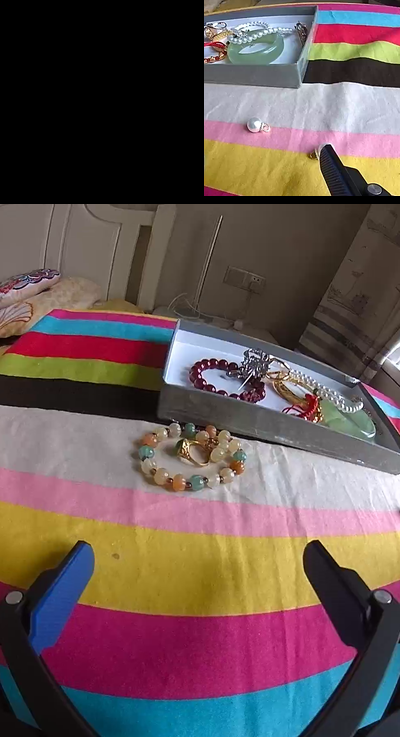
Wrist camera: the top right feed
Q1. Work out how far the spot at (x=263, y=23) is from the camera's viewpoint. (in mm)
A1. approximately 327 mm

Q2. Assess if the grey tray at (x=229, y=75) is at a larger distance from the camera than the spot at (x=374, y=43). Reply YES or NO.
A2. NO

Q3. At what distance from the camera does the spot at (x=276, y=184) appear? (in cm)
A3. approximately 13.8 cm

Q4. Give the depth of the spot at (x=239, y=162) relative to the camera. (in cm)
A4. approximately 15.3 cm

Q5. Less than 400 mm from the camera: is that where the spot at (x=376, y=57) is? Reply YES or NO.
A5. YES

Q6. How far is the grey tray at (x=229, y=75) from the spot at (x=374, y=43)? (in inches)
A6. approximately 7.5 in

